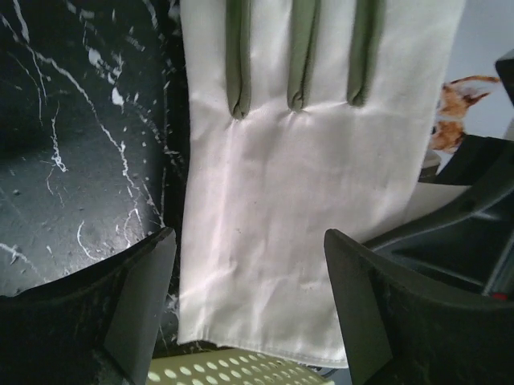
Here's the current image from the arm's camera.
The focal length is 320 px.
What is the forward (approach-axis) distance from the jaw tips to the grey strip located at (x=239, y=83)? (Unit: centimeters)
8.3
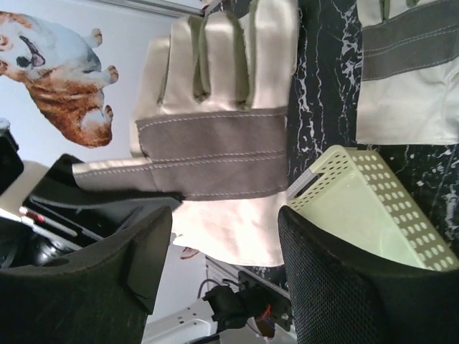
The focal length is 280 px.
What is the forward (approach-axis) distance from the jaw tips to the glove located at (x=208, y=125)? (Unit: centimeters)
8.9
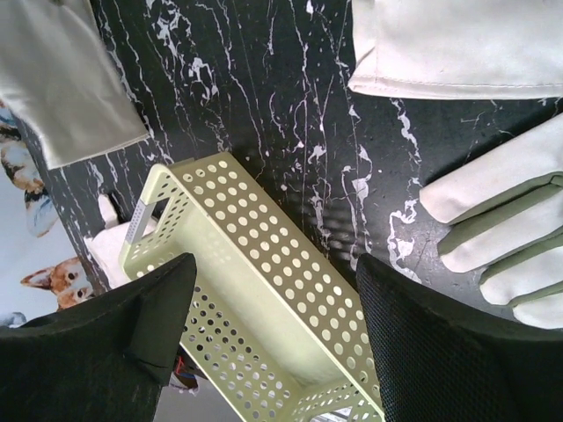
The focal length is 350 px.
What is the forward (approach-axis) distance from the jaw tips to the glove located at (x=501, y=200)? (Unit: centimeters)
7.1
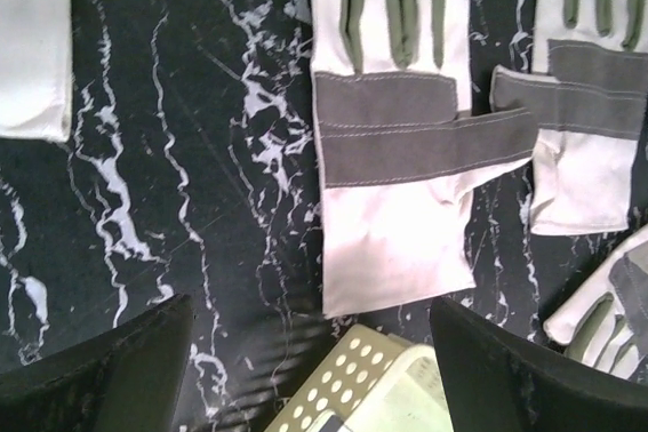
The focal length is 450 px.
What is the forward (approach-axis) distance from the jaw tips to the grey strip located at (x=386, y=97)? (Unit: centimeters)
19.4
